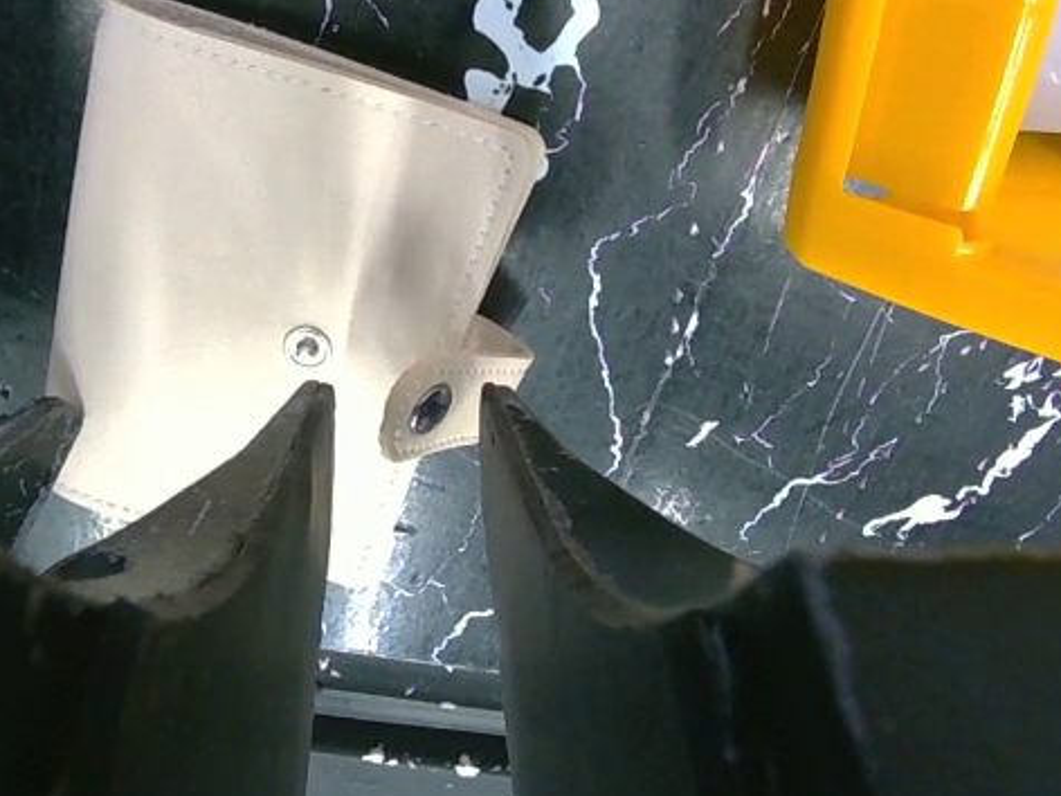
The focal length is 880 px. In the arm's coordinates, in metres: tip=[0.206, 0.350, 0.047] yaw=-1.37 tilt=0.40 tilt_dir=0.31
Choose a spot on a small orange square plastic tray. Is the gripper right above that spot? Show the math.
Small orange square plastic tray: at (951, 19)
Spot straight below the gripper: (412, 386)
Offset right in the image ≈ 0.073 m
Offset up in the image ≈ 0.065 m
Image right, in the arm's axes = (cos(yaw), sin(yaw)) = (cos(-1.37), sin(-1.37)) = (0.199, -0.980)
Image up, in the arm's axes = (-sin(yaw), cos(yaw)) = (0.980, 0.199)
Move = offset right × image right + offset up × image up = 0.073 × (0.199, -0.980) + 0.065 × (0.980, 0.199) = (0.078, -0.059) m
Target = tip + move = (0.206, 0.350) + (0.078, -0.059) = (0.284, 0.291) m
Distance to move = √(0.078² + (-0.059)²) = 0.098 m
Lined up (within 0.02 m)? 0.098 ≥ 0.02, so no
